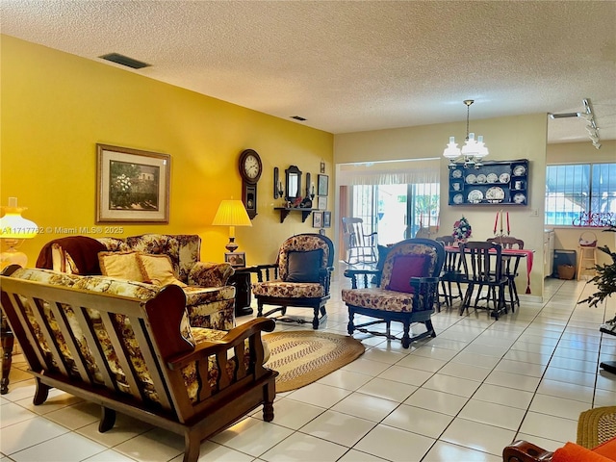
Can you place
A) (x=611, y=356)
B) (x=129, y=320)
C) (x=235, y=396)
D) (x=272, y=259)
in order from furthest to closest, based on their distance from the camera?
1. (x=272, y=259)
2. (x=611, y=356)
3. (x=235, y=396)
4. (x=129, y=320)

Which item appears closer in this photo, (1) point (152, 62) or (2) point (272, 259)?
(1) point (152, 62)

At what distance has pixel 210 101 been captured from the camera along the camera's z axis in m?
5.46

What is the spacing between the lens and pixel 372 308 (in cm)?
418

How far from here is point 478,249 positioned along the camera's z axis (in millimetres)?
5266

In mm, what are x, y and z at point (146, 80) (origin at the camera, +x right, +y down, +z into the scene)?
(-1720, -1607, 4695)

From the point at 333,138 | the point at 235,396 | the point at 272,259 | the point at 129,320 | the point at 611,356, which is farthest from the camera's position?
the point at 333,138

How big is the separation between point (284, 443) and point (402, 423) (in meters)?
0.71

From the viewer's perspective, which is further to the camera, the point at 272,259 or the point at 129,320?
the point at 272,259

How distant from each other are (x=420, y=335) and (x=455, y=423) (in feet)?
5.64

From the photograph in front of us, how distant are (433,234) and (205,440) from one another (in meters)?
6.30

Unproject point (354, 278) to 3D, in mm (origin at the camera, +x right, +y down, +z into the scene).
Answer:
(506, 517, 4773)

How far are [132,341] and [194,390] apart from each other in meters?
0.38

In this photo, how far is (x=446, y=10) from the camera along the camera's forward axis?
310 centimetres

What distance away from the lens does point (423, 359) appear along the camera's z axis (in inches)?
145

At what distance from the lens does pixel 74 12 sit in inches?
125

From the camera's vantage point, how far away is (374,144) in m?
7.56

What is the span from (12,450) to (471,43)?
4.17 metres

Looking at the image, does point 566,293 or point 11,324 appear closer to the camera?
point 11,324

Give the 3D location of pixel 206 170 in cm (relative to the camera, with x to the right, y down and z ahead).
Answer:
(-126, -75, 546)

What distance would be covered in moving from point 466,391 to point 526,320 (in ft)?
8.54

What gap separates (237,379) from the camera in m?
2.36

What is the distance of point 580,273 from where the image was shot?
842cm
